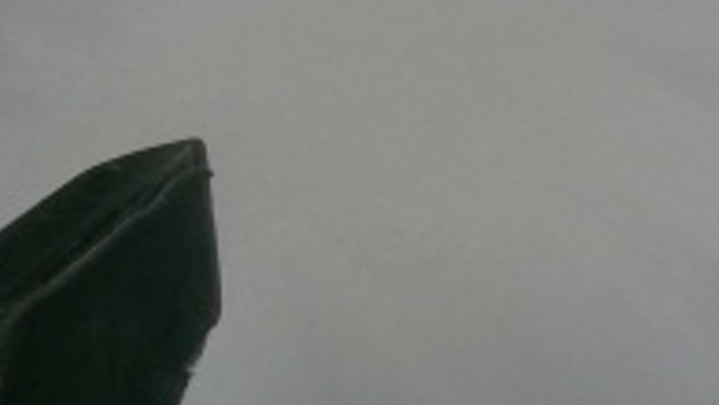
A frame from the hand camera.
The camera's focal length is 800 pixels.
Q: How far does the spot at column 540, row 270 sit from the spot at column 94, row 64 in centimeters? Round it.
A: 15 centimetres.
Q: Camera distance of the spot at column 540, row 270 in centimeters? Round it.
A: 18 centimetres.
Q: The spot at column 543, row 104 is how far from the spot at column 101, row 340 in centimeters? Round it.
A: 17 centimetres.
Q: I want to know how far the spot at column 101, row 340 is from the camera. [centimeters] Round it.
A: 7 centimetres.
